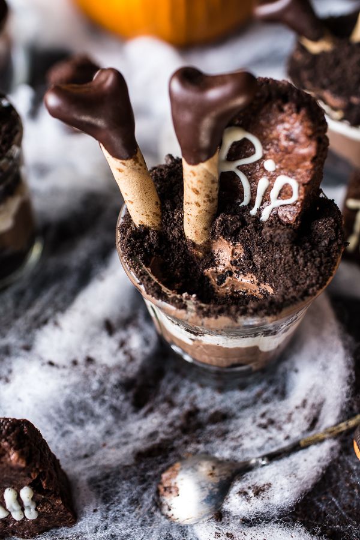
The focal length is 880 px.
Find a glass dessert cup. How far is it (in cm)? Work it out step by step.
Location: (213, 331)
Edges: (123, 268), (280, 354)
Size in pixels = sqrt((280 - 123)^2 + (354 - 268)^2) = 179 px
True size ≈ 6.4 cm
Distance from the camera = focal length * true size / size in pixels = 880 * 6.4 / 179 = 31.5 cm
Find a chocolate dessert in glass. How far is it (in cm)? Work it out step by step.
Location: (218, 209)
Edges: (170, 82), (276, 356)
Size in pixels = sqrt((276 - 170)^2 + (356 - 82)^2) = 294 px
True size ≈ 9.9 cm
Distance from the camera = focal length * true size / size in pixels = 880 * 9.9 / 294 = 29.6 cm
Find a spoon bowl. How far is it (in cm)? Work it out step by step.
Location: (195, 488)
Edges: (161, 509), (246, 461)
Size in pixels = sqrt((246 - 161)^2 + (509 - 461)^2) = 98 px
True size ≈ 3.6 cm
Distance from the camera = focal length * true size / size in pixels = 880 * 3.6 / 98 = 32.3 cm
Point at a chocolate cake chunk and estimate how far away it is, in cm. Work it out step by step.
Location: (280, 149)
Edges: (279, 218), (281, 81)
Size in pixels = sqrt((281 - 279)^2 + (218 - 81)^2) = 137 px
True size ≈ 4.3 cm
Distance from the camera = focal length * true size / size in pixels = 880 * 4.3 / 137 = 27.6 cm
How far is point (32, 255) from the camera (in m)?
0.40
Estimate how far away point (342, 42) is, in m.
0.39
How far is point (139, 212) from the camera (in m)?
0.30
